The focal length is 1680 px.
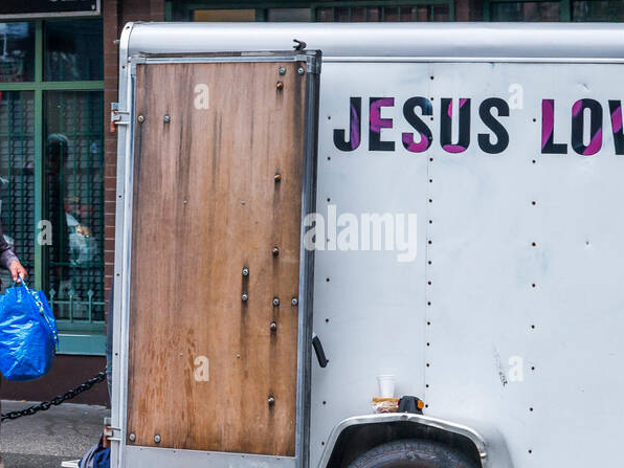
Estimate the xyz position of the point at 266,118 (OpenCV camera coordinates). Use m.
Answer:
(-0.20, -0.51, 7.43)

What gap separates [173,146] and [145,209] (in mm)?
320

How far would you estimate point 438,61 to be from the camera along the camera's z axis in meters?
7.45

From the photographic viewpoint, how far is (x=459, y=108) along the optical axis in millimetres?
7437

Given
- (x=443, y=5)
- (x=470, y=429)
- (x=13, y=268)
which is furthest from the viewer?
(x=443, y=5)

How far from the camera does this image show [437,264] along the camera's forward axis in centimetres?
746

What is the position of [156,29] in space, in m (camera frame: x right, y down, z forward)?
(-0.70, -0.92, 7.66)

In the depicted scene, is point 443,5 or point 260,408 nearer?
point 260,408

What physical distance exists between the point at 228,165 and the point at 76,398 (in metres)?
6.93

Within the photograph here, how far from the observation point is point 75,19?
1405 cm

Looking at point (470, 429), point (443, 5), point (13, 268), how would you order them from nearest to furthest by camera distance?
point (470, 429)
point (13, 268)
point (443, 5)

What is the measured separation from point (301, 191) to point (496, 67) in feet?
3.34

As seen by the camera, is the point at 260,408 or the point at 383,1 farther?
the point at 383,1

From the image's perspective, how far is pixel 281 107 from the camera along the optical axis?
7.41 metres

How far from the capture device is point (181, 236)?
299 inches

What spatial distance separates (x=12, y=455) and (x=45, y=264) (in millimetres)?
3043

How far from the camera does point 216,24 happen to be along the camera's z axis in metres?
7.53

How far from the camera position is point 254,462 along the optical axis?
748 cm

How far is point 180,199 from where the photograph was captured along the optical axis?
24.9 ft

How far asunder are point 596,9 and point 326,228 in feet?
19.4

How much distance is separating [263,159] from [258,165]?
0.04 metres

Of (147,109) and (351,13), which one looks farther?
(351,13)

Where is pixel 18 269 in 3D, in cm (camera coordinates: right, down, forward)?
(-180, 22, 1036)
